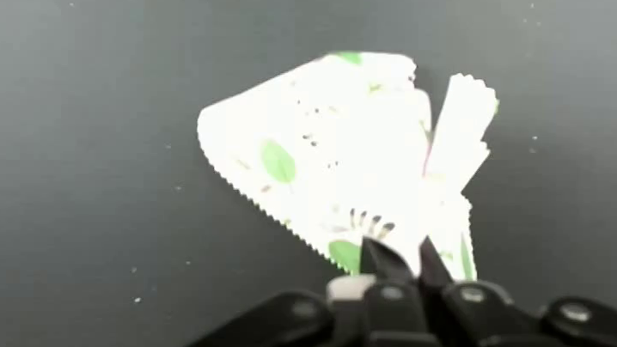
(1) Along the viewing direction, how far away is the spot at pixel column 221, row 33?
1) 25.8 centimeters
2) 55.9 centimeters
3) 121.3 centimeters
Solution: 1
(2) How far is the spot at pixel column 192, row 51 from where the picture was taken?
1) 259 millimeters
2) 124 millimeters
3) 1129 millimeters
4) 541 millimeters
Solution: 1
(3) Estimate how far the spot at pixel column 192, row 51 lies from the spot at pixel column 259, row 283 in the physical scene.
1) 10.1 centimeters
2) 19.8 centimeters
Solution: 1
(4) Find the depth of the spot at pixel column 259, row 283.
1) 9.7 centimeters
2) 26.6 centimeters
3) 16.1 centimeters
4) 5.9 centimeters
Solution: 2
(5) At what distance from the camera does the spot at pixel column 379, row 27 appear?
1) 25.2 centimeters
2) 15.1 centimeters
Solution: 1
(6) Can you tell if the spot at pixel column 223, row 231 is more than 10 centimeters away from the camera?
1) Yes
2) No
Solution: 1
